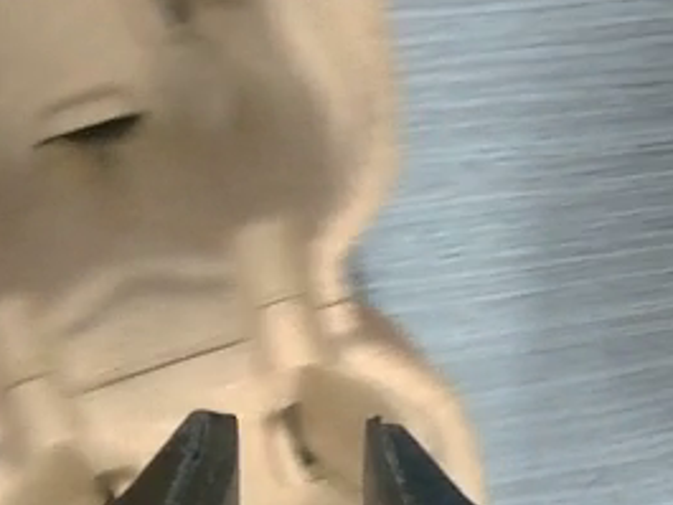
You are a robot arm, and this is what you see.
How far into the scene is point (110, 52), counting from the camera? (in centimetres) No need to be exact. Point (110, 52) sits about 19 centimetres away.
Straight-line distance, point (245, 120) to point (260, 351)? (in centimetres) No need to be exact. I'd say 4 centimetres.
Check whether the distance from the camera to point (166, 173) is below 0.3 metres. Yes.
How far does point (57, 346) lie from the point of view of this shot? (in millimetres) It's about 169 millimetres away.
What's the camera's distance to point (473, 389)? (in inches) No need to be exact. Approximately 11 inches.
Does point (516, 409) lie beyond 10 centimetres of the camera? Yes.
